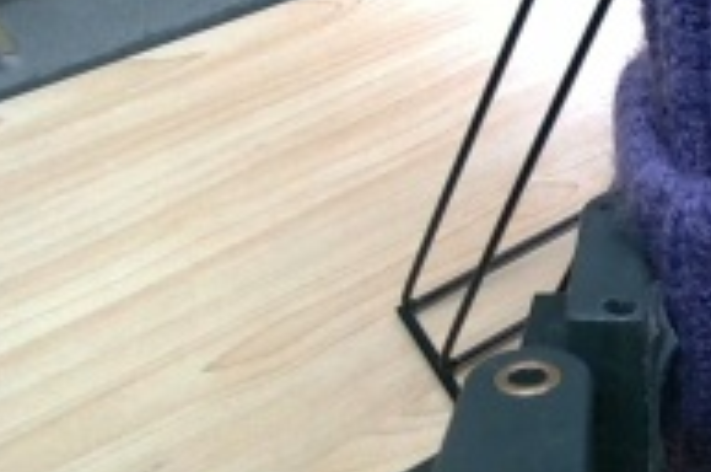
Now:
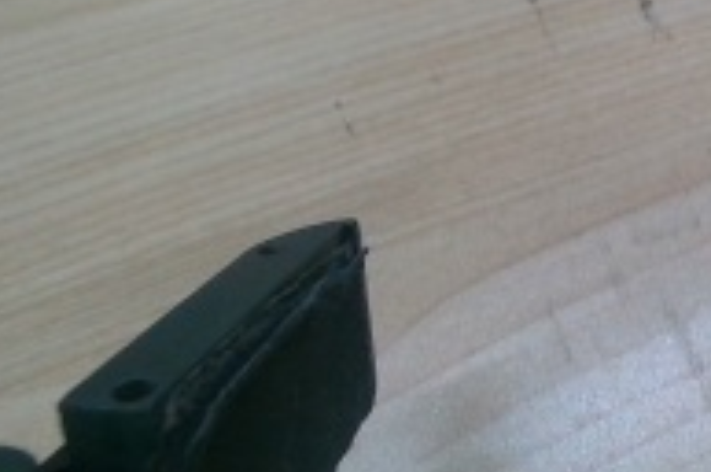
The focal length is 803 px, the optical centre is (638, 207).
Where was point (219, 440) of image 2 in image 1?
on the gripper
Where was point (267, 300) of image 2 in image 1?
on the gripper
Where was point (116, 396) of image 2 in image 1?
on the gripper
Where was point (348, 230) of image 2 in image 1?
on the gripper
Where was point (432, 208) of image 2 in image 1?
out of view
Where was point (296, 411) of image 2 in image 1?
on the gripper
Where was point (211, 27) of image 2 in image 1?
out of view
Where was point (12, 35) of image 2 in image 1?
out of view
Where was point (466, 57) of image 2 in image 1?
out of view
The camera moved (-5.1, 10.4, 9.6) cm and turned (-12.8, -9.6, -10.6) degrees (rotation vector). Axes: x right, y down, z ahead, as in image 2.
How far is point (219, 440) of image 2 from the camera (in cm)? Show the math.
Same point in image 1: it moves with the camera, so can't triangulate
Depth by eye ~ 6.3 cm
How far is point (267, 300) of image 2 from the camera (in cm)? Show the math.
Same point in image 1: it moves with the camera, so can't triangulate
Depth by eye ~ 7.3 cm
